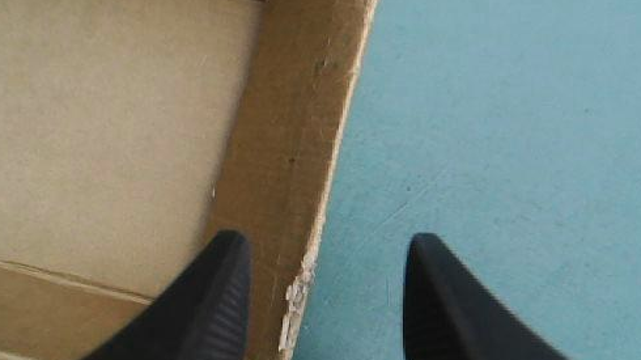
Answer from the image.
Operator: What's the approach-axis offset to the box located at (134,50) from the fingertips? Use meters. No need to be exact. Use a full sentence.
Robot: The along-axis distance from the fingertips to the box located at (134,50) works out to 0.23 m.
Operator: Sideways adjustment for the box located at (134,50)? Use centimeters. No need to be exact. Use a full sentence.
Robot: The lateral offset of the box located at (134,50) from the gripper fingertips is 10 cm to the left.
